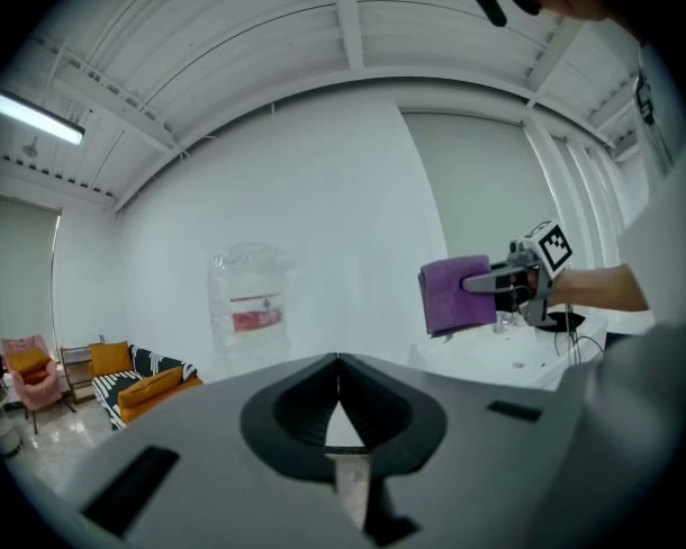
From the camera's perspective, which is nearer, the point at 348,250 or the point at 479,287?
the point at 479,287

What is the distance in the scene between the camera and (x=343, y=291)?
908mm

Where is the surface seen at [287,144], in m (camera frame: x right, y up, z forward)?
(-0.405, 0.953, 1.019)

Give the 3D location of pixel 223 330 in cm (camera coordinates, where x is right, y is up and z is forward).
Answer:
(-36.4, -17.1, 43.8)

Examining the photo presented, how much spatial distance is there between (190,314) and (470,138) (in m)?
2.725

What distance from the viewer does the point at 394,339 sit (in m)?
0.859

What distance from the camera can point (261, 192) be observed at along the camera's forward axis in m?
1.016

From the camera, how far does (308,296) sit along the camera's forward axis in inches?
36.63

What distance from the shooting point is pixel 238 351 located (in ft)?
1.446

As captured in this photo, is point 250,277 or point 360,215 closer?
point 250,277

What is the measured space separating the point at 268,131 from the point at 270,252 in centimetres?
126.6

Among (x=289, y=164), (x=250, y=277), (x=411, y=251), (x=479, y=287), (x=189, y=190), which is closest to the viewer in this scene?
(x=479, y=287)

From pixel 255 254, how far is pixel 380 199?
74.2 centimetres

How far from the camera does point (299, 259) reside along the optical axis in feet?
3.117

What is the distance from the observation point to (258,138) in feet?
3.484

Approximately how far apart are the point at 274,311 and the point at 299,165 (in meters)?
0.969

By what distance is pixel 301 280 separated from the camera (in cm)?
94.1

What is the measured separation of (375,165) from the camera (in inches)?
36.60

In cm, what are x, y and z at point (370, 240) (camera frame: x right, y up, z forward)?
(15.1, 18.8, 90.7)

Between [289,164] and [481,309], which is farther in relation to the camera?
[289,164]

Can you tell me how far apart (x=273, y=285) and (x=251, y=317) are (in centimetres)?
13.0

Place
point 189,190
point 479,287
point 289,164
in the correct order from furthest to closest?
point 189,190 → point 289,164 → point 479,287

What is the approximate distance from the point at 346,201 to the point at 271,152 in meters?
0.739
